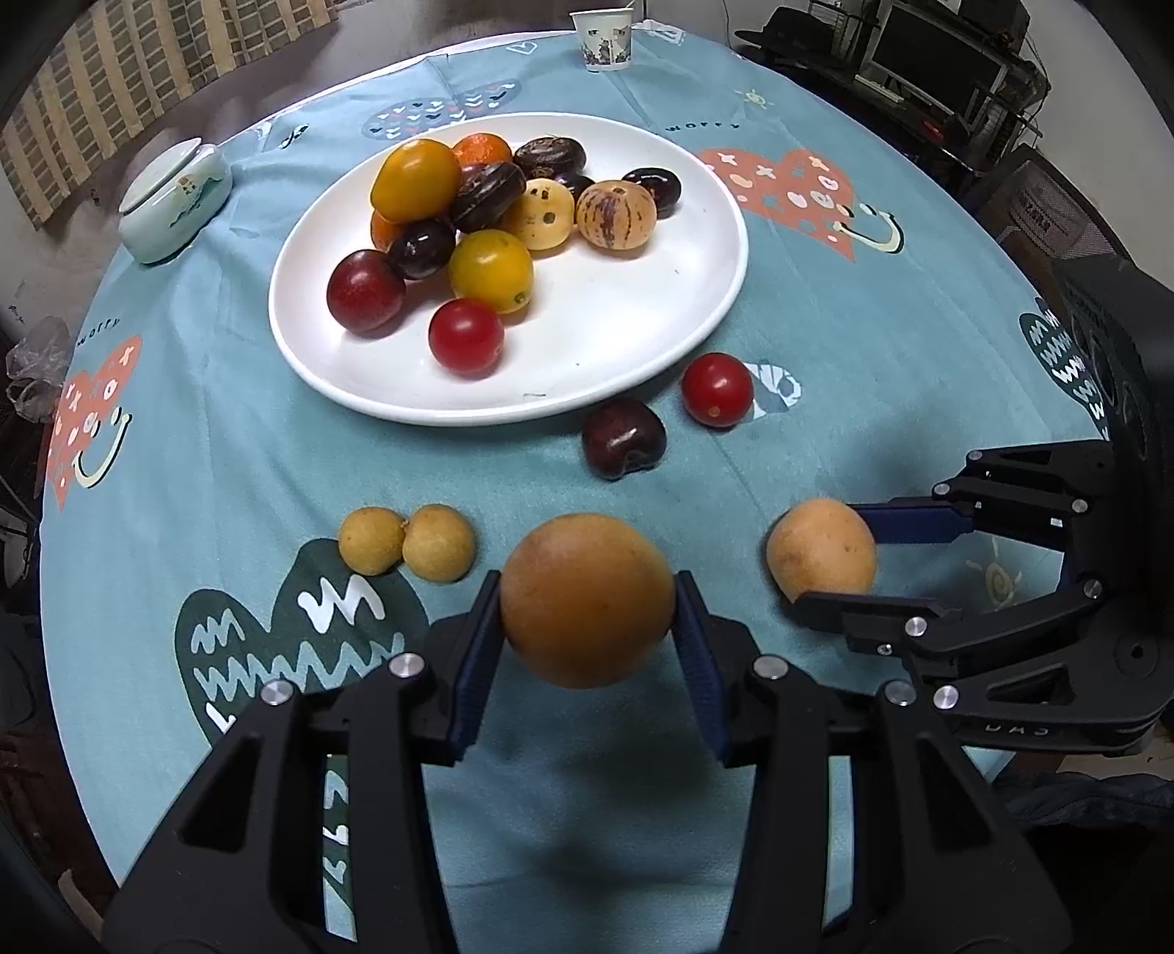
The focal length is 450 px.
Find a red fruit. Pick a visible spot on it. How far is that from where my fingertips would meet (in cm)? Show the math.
Where the fingertips would meet: pixel (586, 583), depth ~ 13.1 cm
Red fruit: pixel (715, 385), depth ~ 16.9 cm
Ahead = object depth - fingertip depth = 16.9 - 13.1 = 3.8 cm
Right of the fingertips ~ 5.0 cm
Down from the fingertips ~ -6.6 cm
Total distance = sqrt(ahead**2 + right**2 + down**2) = sqrt(3.8**2 + 5.0**2 + (-6.6)**2) = 9.1 cm
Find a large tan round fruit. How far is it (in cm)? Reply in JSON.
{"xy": [588, 594], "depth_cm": 9.7}
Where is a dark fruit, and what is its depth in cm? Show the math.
Pixel: (625, 439)
Edges: (584, 450), (662, 424)
Size in pixels = sqrt((662 - 584)**2 + (450 - 424)**2) = 82 px
Real size ~ 3.1 cm
Distance = focal length * real size / size in pixels = 450 * 3.1 / 82 = 17.0 cm
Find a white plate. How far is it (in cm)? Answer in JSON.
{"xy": [605, 323], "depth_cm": 20.2}
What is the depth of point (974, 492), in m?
0.123
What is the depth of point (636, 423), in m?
0.165
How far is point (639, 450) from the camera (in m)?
0.166
